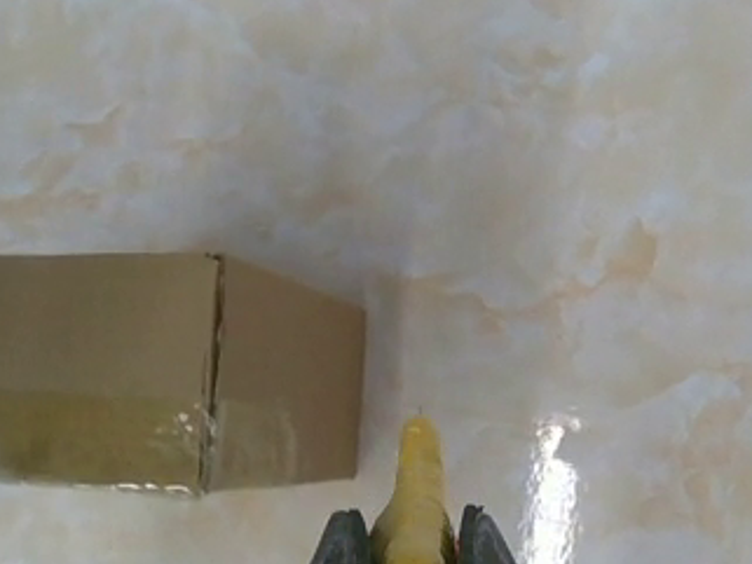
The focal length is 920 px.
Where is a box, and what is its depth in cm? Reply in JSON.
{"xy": [193, 370], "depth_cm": 22.8}
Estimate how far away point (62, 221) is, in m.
0.361
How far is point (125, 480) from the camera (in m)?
0.230
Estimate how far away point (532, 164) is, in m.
0.312
